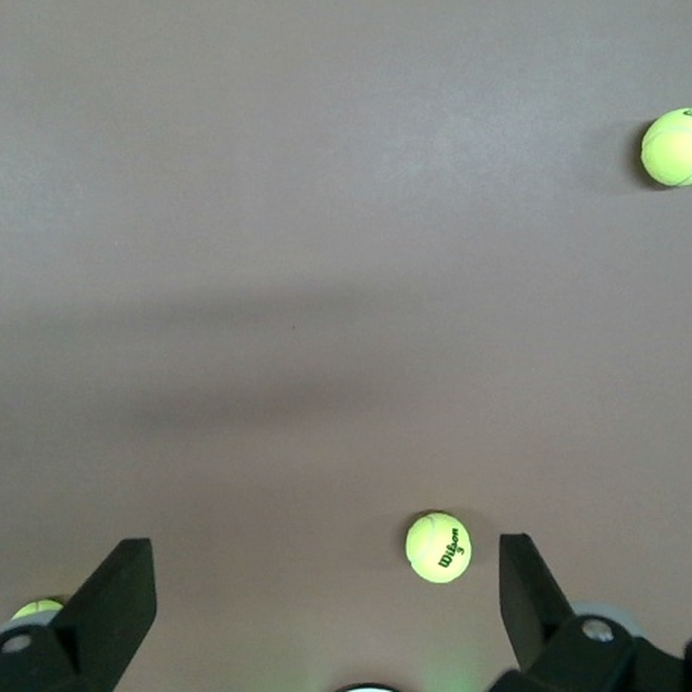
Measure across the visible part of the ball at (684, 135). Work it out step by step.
True size ≈ 6.6 cm
Edges: (684, 108), (684, 185)
Apparent size = 185 − 108 = 77 px
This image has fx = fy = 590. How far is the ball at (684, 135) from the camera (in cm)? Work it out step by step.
Depth = focal length × true size / apparent size = 590 × 6.6 / 77 = 50.6 cm
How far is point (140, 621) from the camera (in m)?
0.14
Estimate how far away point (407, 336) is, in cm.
60.4
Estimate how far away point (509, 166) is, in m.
0.56
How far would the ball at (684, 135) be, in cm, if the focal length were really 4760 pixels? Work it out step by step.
Depth = focal length × true size / apparent size = 4760 × 6.6 / 77 = 408.0 cm
